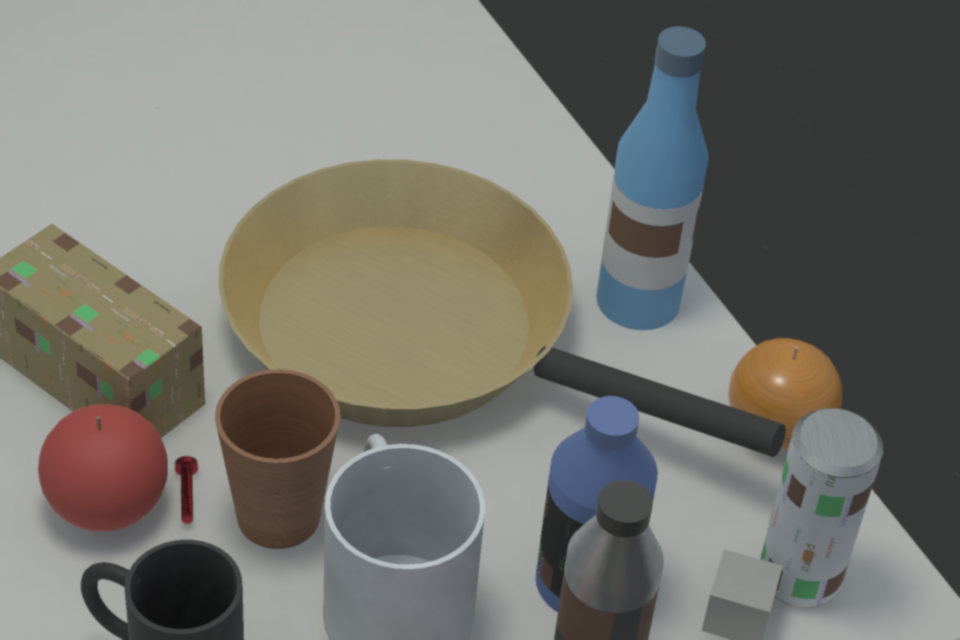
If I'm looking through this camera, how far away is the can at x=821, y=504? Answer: 1.22 m
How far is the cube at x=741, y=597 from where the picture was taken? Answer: 1.25 m
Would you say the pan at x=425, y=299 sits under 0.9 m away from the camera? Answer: no
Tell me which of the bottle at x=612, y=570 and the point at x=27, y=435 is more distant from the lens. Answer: the point at x=27, y=435
